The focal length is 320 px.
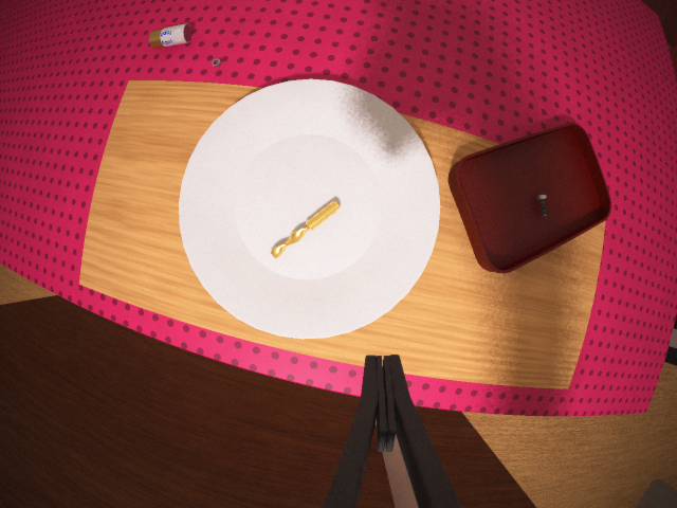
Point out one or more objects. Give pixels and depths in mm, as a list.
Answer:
- battery (170, 36): 290 mm
- bolt (542, 203): 308 mm
- tray (516, 188): 315 mm
- plate (288, 184): 311 mm

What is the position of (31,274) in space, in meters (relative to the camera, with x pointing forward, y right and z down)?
(0.314, -0.441, 0.030)

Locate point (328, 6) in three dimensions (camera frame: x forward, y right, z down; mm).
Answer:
(314, -12, -301)

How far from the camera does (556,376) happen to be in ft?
1.054

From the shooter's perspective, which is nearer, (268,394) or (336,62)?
(336,62)

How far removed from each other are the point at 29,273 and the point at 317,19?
52.3 cm

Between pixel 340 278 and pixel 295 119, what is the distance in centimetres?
16.7

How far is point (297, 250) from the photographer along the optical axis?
0.312 meters

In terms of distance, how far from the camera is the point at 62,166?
0.313 meters

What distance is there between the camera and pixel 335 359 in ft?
1.043

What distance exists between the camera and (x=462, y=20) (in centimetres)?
31.5

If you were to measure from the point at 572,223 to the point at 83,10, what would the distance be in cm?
80.6

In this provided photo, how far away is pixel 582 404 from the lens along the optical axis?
0.323 m

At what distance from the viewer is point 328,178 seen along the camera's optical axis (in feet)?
1.023

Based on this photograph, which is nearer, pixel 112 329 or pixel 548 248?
pixel 548 248

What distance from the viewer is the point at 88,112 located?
12.29 inches

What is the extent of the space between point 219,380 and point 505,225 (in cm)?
90.2

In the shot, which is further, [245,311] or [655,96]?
[655,96]
